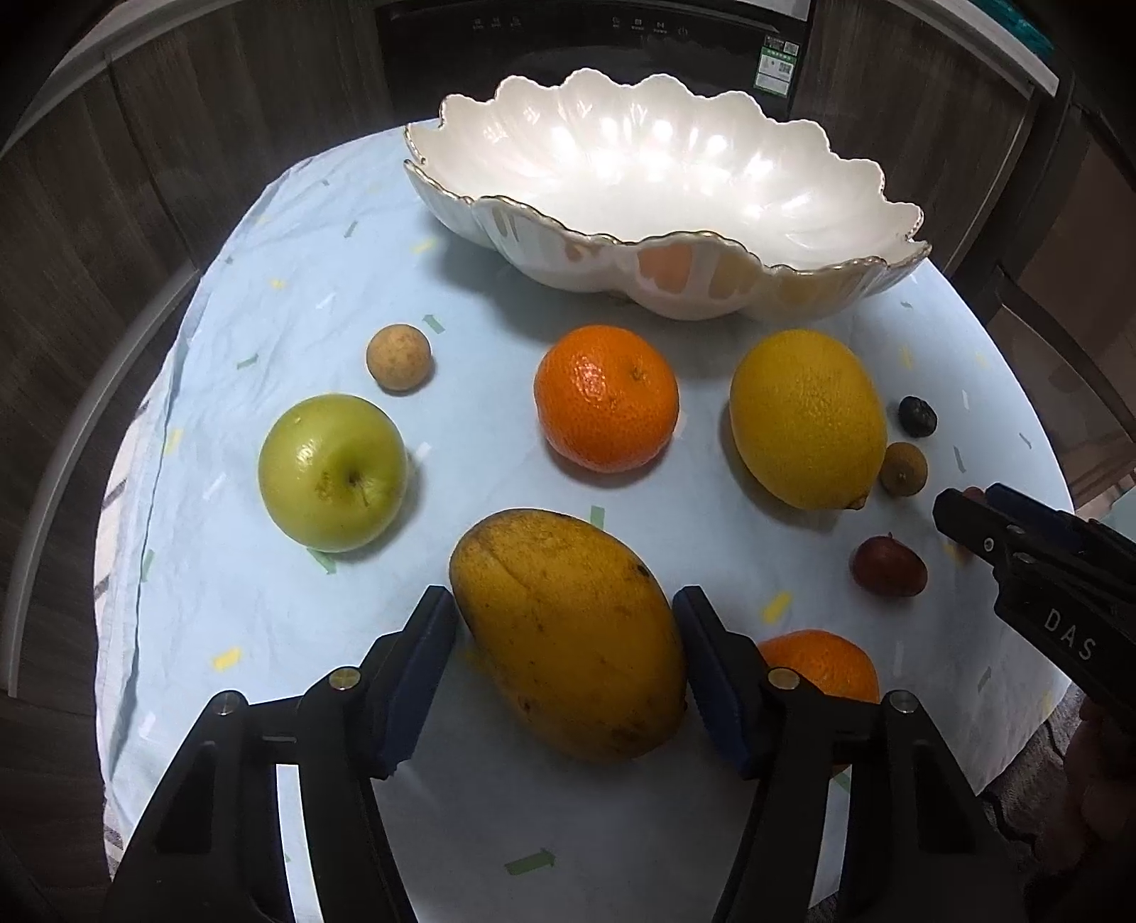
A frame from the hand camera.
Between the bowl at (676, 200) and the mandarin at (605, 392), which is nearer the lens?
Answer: the mandarin
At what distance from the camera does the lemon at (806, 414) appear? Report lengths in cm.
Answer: ~10.8 cm
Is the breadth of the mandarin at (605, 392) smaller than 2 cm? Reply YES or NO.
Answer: NO
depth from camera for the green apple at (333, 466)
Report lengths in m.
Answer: ~0.105 m
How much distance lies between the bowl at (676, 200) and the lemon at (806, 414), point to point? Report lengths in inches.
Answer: ~7.8 in
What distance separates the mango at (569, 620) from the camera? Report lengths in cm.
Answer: ~9.3 cm
